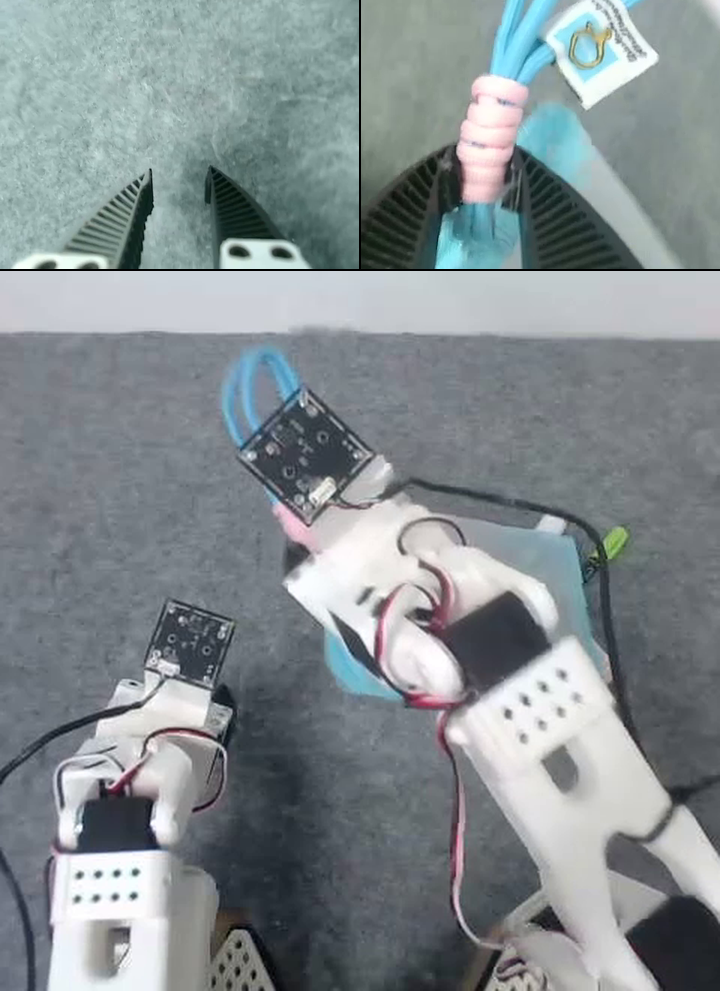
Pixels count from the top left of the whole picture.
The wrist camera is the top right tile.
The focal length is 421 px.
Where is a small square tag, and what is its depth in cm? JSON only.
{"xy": [599, 48], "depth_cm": 12.4}
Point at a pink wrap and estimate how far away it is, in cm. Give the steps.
Position in the image: (488, 132)
Endpoints: (468, 202), (503, 77)
Size in pixels = √((503 − 468)² + (202 − 77)²) = 130 px
Real size ≈ 3.8 cm
Depth = focal length × real size ÷ size in pixels = 421 × 3.8 ÷ 130 = 12.3 cm
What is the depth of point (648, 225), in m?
0.315
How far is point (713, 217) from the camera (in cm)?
33.2
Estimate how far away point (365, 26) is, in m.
0.329
